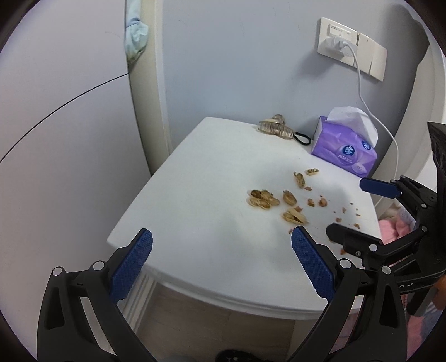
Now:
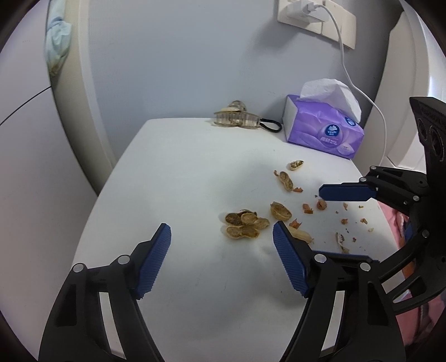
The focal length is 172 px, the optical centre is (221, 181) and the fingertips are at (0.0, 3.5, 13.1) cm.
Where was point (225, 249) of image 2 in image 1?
[245, 210]
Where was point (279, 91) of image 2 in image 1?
[313, 112]
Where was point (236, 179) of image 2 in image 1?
[264, 171]
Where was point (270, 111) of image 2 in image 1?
[305, 127]
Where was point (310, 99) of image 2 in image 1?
[335, 122]
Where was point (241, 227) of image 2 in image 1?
[260, 200]
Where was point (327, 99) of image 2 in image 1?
[349, 124]
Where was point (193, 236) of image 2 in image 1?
[226, 199]
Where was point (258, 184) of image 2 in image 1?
[279, 178]
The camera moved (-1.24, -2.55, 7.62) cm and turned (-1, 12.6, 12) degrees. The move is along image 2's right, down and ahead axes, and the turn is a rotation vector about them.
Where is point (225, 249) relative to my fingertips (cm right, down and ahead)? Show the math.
In image 1: (245, 210)
Lens distortion: too large to triangulate
Depth by eye ≈ 13.2 cm
Right of the camera ≈ 0.3 cm
Down from the camera ≈ 5.6 cm
From the fingertips = (right, down, depth) − fingertips = (0.3, 5.6, 13.2) − (0.0, 3.5, 13.1) = (0.3, 2.1, 0.1) cm
Between the fingers? no
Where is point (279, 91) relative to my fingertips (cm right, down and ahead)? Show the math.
In image 1: (313, 112)
Lens distortion: too large to triangulate
Depth by eye ≈ 27.3 cm
Right of the camera ≈ 10.7 cm
Down from the camera ≈ -16.6 cm
From the fingertips = (right, down, depth) − fingertips = (10.7, -16.6, 27.3) − (0.0, 3.5, 13.1) = (10.7, -20.1, 14.2) cm
Between the fingers? no
